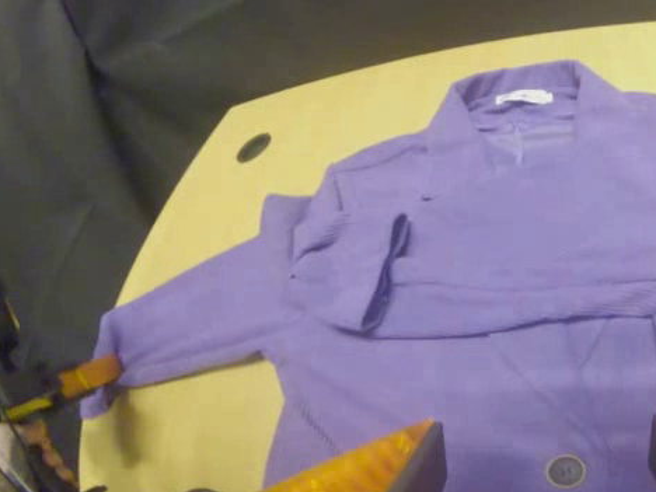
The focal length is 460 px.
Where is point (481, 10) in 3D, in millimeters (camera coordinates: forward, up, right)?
(453, 324, 156)

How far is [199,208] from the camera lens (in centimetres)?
53.9

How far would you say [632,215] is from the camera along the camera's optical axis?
0.735 ft

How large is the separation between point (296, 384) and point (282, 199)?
0.628ft

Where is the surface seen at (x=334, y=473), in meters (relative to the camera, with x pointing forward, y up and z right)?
(0.114, -0.071, -0.005)

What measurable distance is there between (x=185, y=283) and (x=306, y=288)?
19.4 centimetres

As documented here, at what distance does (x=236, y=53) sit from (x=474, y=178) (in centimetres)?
49.7

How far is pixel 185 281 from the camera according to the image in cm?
45.5

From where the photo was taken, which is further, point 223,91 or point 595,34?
point 223,91

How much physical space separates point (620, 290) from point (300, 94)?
530 millimetres

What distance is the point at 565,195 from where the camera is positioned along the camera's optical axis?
26.3 cm

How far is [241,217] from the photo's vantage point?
47.5cm

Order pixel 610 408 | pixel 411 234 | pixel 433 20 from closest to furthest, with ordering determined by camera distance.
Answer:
pixel 610 408, pixel 411 234, pixel 433 20

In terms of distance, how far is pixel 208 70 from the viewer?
68.8 cm

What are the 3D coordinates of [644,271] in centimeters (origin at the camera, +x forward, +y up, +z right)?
(19.8, -1.8, 16.8)

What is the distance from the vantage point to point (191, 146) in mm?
859

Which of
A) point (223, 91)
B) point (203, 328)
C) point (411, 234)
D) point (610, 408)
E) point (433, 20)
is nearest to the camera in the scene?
point (610, 408)

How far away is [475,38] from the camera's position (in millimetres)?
489

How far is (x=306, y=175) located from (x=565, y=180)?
270 millimetres

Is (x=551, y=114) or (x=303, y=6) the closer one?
(x=551, y=114)

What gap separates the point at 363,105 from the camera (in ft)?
1.663

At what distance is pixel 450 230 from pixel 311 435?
0.609 feet

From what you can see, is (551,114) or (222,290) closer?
(551,114)
